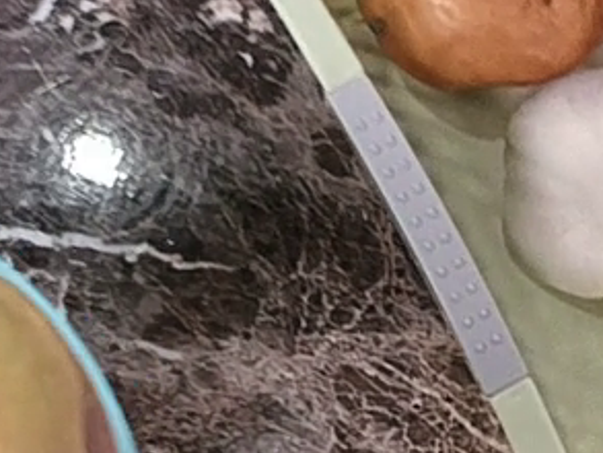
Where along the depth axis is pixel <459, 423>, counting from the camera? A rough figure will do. ~9 inches
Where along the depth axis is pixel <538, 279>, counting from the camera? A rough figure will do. ~9 inches
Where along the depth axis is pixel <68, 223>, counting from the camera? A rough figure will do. ~10 inches
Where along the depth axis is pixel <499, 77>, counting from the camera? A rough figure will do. ~8 inches
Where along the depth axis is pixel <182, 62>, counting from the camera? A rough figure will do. ~10 inches
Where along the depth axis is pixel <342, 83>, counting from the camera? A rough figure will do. ~7 inches
